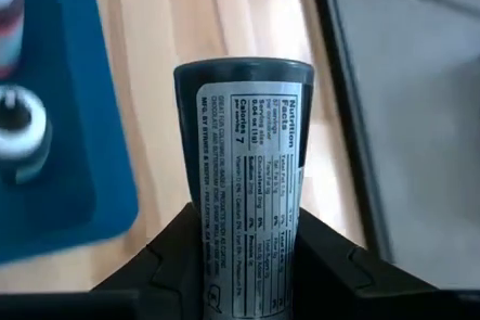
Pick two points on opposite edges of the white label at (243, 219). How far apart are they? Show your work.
Real size: about 2.1 cm
Edges: (202, 219), (297, 219)
Size in the image = 297 - 202 = 95 px
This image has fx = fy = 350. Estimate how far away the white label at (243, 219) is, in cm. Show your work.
Distance = focal length * real size / size in the image = 350 * 2.1 / 95 = 7.7 cm
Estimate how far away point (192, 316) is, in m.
0.070
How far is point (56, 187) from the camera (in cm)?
23.8
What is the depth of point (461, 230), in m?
1.964
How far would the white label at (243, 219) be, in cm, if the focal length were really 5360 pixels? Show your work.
Distance = focal length * real size / size in the image = 5360 * 2.1 / 95 = 118.5 cm
